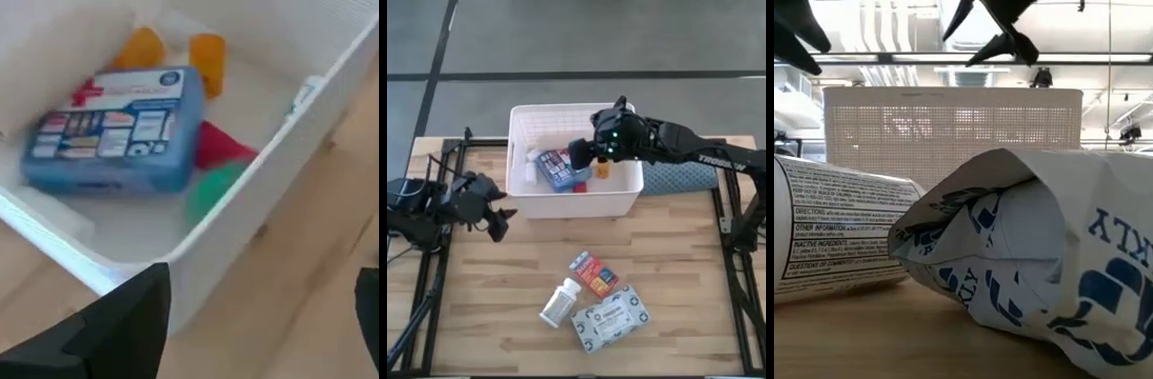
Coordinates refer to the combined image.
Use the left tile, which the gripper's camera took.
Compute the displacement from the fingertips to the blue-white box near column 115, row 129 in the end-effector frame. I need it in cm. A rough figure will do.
left by 12, up by 1 and forward by 26
